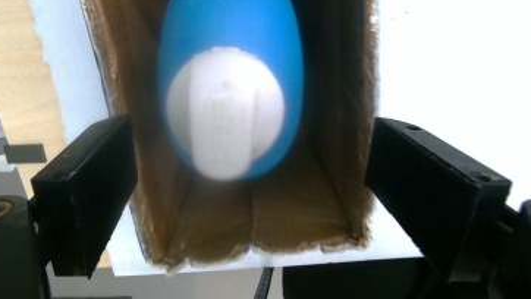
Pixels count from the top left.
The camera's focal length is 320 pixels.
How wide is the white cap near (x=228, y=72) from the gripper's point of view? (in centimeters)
3.1 cm
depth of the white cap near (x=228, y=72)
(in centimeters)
8.0 cm
